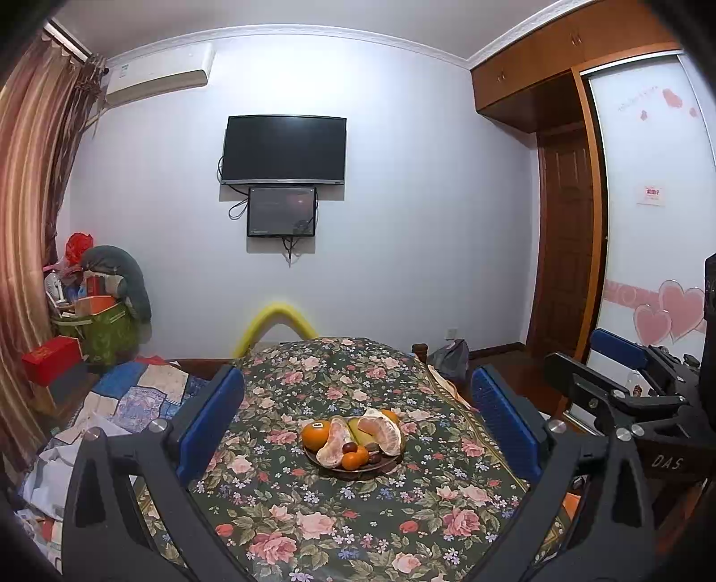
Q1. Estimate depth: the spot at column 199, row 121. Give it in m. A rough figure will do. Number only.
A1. 1.3

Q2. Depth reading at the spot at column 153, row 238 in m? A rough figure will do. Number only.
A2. 1.3

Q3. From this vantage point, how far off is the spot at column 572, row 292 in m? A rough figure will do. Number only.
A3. 1.7

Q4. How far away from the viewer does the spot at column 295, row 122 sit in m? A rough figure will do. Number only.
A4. 1.4

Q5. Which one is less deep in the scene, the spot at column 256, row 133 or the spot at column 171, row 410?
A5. spot at column 171, row 410

